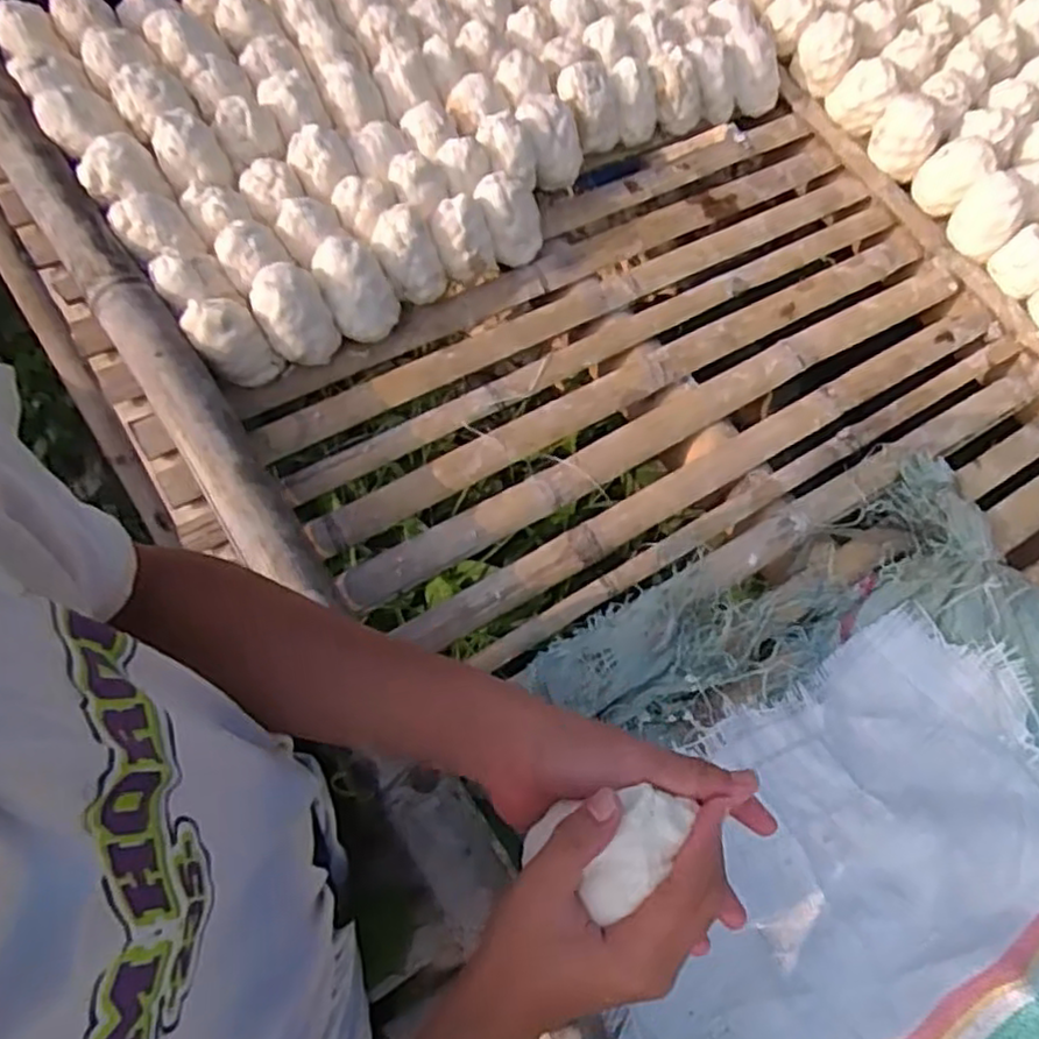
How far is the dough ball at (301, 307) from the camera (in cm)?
78.0
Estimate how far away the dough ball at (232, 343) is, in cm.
76.4
